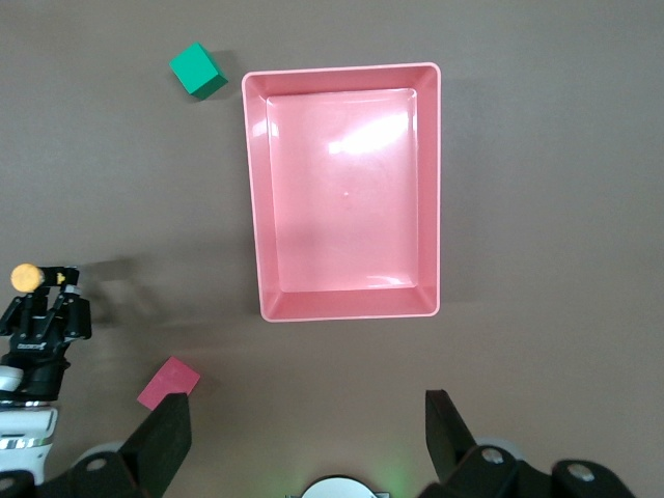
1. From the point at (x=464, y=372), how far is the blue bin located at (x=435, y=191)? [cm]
not in this picture
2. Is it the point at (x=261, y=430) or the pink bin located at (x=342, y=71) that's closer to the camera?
the pink bin located at (x=342, y=71)
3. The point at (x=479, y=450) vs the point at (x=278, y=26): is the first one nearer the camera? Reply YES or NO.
YES
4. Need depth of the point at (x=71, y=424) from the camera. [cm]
around 70.8 centimeters
